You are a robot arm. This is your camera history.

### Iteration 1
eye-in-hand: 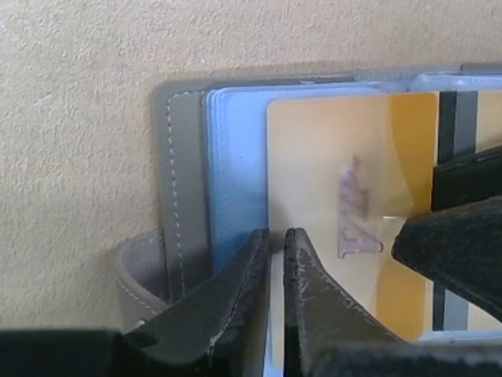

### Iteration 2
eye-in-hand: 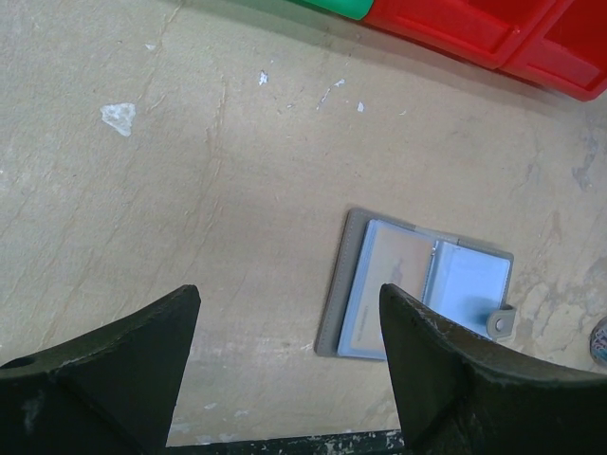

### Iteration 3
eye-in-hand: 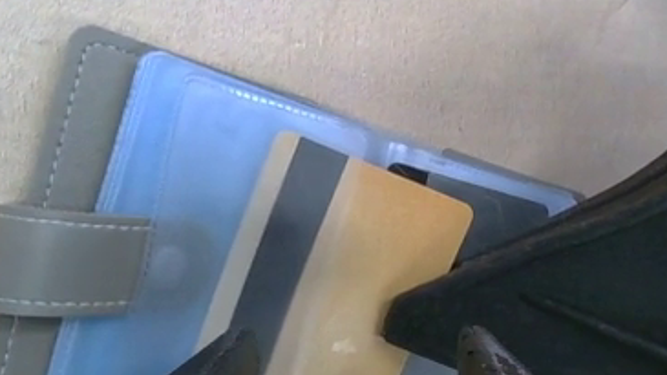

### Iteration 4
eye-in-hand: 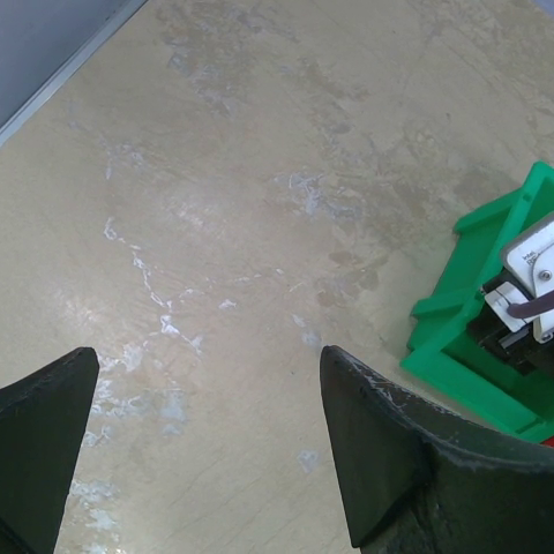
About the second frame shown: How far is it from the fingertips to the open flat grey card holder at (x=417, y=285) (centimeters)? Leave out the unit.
15.5

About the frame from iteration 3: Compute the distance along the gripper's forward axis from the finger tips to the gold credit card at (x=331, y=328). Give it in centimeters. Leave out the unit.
1.9

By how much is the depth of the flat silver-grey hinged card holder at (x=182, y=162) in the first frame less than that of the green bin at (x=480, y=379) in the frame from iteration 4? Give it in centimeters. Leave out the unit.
19.4

